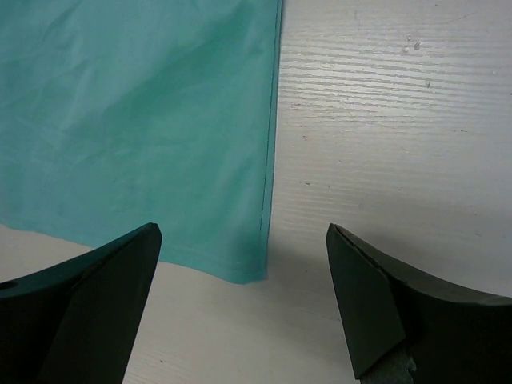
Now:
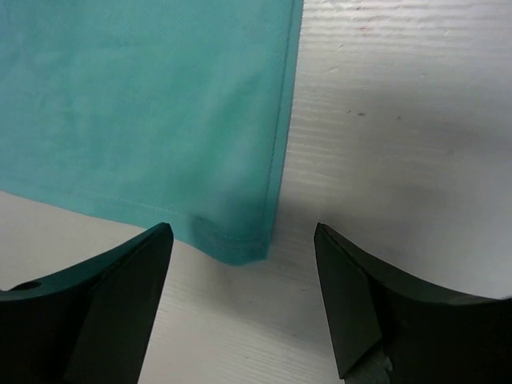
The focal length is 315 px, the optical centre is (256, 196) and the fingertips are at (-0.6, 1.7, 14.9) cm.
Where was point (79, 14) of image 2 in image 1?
[146, 127]
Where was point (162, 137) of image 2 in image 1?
[193, 198]
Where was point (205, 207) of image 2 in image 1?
[218, 244]
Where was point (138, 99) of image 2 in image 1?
[179, 175]
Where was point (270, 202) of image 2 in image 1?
[263, 237]
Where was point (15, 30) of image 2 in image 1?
[106, 137]
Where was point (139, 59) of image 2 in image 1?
[181, 151]
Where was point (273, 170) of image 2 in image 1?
[263, 215]
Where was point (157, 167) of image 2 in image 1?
[188, 219]
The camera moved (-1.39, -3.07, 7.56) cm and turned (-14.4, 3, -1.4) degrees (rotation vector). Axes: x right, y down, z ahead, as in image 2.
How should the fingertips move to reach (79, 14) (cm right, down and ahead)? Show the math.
Match in image 1: (146, 127)
Lens distortion: small
With the camera's turn undone = (146, 127) rotated by (14.4, -3, 1.4) degrees = (118, 31)
Shift in x = 118 - 79 = 39 px
Pixels from centre = 118 - 256 = -138 px
Depth = (focal length * move right - pixels from centre * move ahead) / shift = (315 * (-1.39) - (-138) * 7.56) / 39 = (-437.85 - (-1043.28)) / 39 = 605.43 / 39 = 15.5 cm
Right of the camera ≈ -8.9 cm
Down from the camera ≈ -9.2 cm
From the fingertips = (right, down, depth) - fingertips = (-8.9, -9.2, 15.5) - (-0.6, 1.7, 14.9) = (-8.3, -10.9, 0.6) cm
Would closing now pinch that exact spot? no
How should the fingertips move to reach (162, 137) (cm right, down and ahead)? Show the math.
Match in image 1: (193, 198)
Lens distortion: small
With the camera's turn undone = (193, 198) rotated by (14.4, -3, 1.4) degrees = (174, 115)
Shift in y = 115 - 137 = -22 px
Pixels from centre = 115 - 196 = -81 px
Depth = (focal length * move down - pixels from centre * move ahead) / shift = (315 * (-3.07) - (-81) * 7.56) / (-22) = (-967.05 - (-612.36)) / (-22) = -354.69 / (-22) = 16.1 cm
Right of the camera = (x - centre x) * depth / focal length = (162 - 256) * 16.1 / 315 = -4.8 cm
Down from the camera = (y - centre y) * depth / focal length = (137 - 196) * 16.1 / 315 = -3.0 cm
From the fingertips = (right, down, depth) - fingertips = (-4.8, -3.0, 16.1) - (-0.6, 1.7, 14.9) = (-4.2, -4.7, 1.2) cm
Would closing now pinch that exact spot? no
